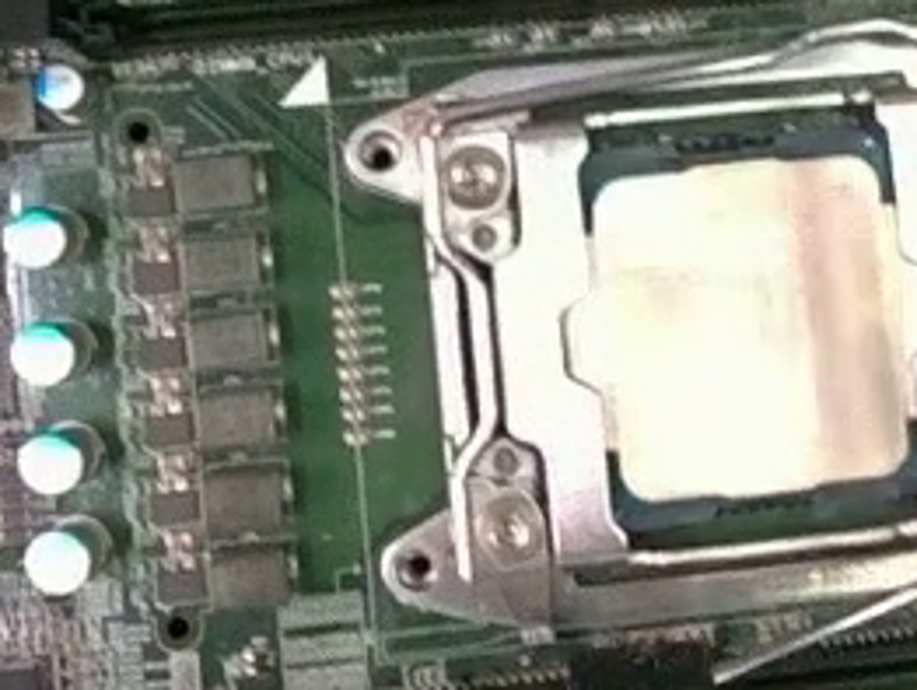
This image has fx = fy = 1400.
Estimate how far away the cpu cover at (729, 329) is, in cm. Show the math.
Physical size ≈ 7.6 cm
Edge pixels: (699, 55), (762, 616)
Size in pixels = √((762 - 699)² + (616 - 55)²) = 565 px
Depth = focal length × physical size / size in pixels = 1400 × 7.6 / 565 = 18.8 cm
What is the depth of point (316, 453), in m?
0.186
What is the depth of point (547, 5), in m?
0.189
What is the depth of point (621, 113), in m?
0.187
